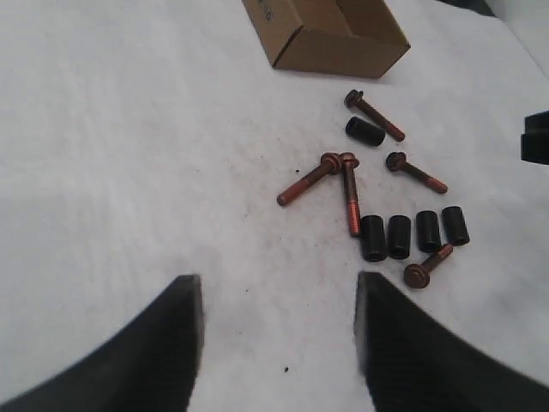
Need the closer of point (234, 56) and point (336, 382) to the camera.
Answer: point (336, 382)
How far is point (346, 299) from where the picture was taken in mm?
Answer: 310
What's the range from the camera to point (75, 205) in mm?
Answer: 248
